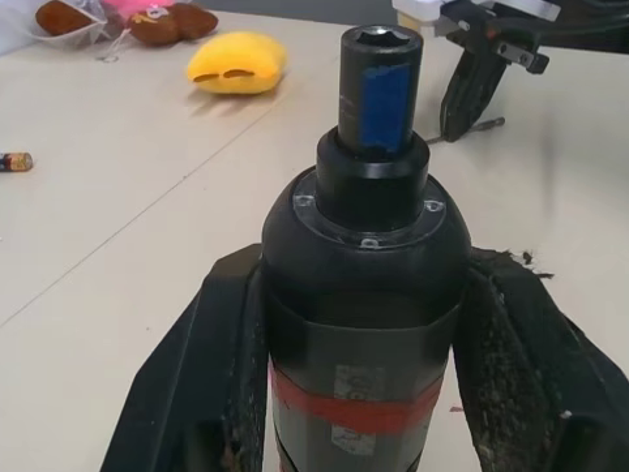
Input: If you measured from the camera, how much farther would pixel (264, 56) be than pixel (199, 347)?
Output: 16.5 in
Input: In three-dimensional space, how far apart are pixel (525, 308) and the electric screwdriver at (364, 291)?
Output: 0.9 in
Input: Depth to pixel (531, 391), please.
Output: 2.5 in
